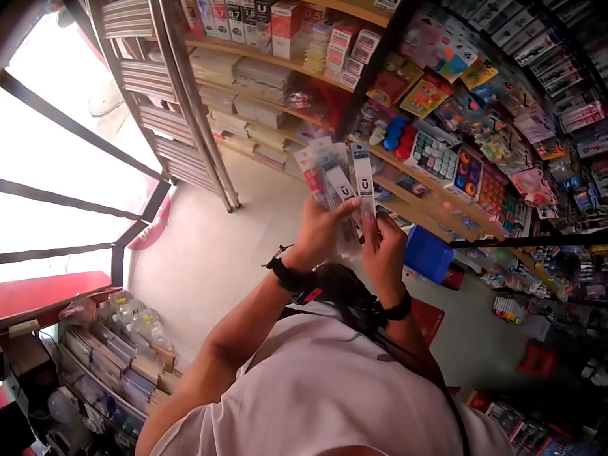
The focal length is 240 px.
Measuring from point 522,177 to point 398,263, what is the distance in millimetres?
663

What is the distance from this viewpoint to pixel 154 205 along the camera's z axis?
1.371m

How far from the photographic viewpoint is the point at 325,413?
18.0 centimetres

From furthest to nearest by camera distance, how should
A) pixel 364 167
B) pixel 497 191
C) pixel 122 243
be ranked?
pixel 122 243 → pixel 497 191 → pixel 364 167

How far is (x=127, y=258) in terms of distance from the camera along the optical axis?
137.0 centimetres

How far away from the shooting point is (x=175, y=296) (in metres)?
1.398

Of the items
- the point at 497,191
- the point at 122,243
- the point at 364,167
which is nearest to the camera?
the point at 364,167

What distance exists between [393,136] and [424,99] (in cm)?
22.3

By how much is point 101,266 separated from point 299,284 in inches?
62.46

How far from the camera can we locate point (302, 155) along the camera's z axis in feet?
1.202

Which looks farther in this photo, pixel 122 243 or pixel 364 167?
pixel 122 243

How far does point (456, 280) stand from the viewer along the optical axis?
1582mm

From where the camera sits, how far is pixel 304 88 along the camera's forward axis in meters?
0.720

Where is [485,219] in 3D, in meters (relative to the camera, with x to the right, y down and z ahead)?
(0.804, -0.055, 0.866)

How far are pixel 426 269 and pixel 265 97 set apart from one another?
1.298m

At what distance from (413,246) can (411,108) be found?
2.962 feet

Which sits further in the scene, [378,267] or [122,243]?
[122,243]

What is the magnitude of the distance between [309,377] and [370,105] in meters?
0.861

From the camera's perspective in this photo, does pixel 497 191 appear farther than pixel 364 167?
Yes

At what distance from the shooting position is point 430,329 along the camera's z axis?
1.580 m

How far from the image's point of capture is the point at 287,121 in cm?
98.0

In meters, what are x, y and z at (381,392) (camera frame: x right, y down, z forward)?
(0.080, 0.177, 0.209)

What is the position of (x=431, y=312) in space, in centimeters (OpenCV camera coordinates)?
(102.2, 67.5, 167.9)
